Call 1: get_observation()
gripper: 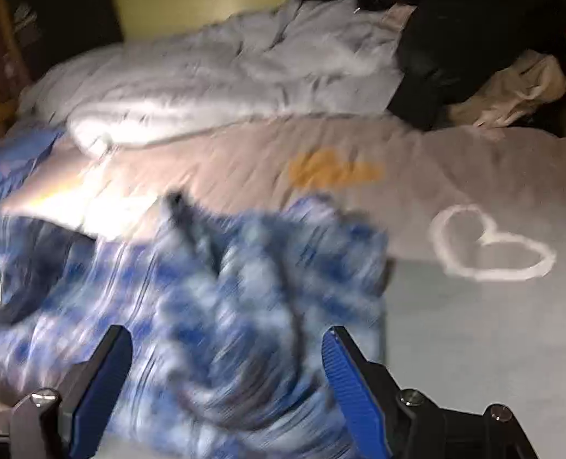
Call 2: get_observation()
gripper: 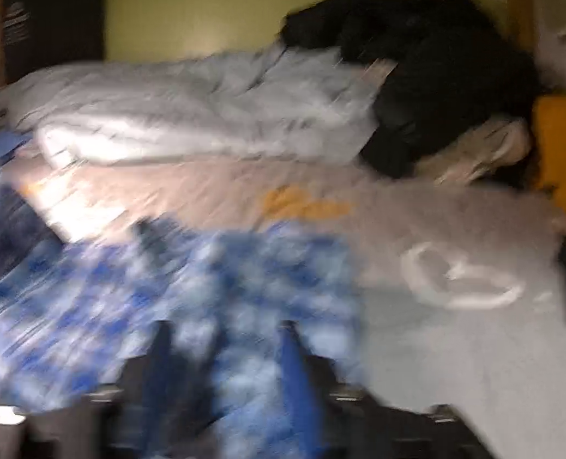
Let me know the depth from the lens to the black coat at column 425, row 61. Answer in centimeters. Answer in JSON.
{"estimate_cm": 57.5}
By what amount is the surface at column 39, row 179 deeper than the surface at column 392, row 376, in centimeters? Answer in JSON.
{"estimate_cm": 40.1}
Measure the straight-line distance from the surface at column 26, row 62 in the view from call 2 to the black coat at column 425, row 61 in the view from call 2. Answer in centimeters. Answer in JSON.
{"estimate_cm": 134.3}
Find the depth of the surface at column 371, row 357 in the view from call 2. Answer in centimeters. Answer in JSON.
{"estimate_cm": 22.5}
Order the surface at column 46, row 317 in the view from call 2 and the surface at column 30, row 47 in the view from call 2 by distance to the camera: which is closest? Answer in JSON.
{"estimate": "surface at column 46, row 317 in the view from call 2"}
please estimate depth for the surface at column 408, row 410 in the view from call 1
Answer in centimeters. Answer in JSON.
{"estimate_cm": 7.1}
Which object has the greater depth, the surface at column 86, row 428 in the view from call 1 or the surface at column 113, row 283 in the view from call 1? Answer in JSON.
{"estimate": "surface at column 113, row 283 in the view from call 1"}
